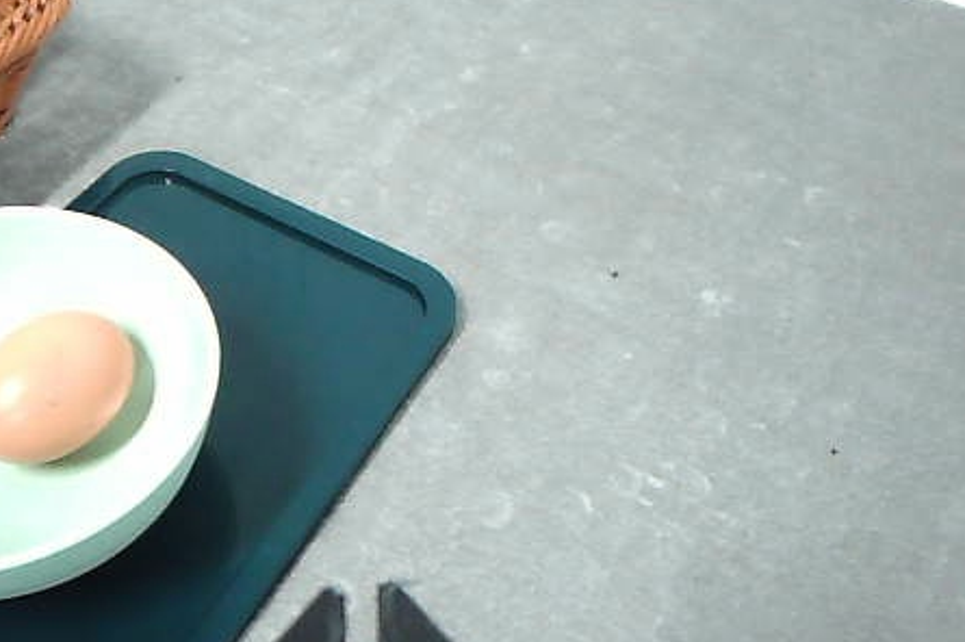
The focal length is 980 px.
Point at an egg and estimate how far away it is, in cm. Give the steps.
Position in the image: (46, 389)
Edge pixels: (2, 340), (97, 435)
Size in the image = sqrt((97 - 2)^2 + (435 - 340)^2) = 134 px
Real size ≈ 4.5 cm
Distance from the camera = focal length * real size / size in the image = 980 * 4.5 / 134 = 32.9 cm
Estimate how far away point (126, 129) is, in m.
0.446
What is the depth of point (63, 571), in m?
0.270
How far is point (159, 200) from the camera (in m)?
0.415
